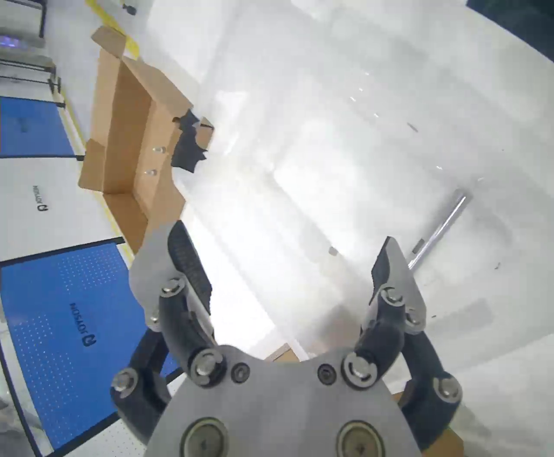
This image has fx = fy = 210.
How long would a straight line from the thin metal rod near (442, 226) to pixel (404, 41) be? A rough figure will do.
0.16 m
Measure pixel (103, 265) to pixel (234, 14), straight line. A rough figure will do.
1.83 m
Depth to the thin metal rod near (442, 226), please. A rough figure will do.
0.17 m
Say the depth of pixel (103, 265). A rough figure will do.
1.53 m
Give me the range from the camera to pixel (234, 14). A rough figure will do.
0.25 m
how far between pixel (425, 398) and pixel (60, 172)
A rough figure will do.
3.30 m
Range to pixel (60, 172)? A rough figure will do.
2.21 m
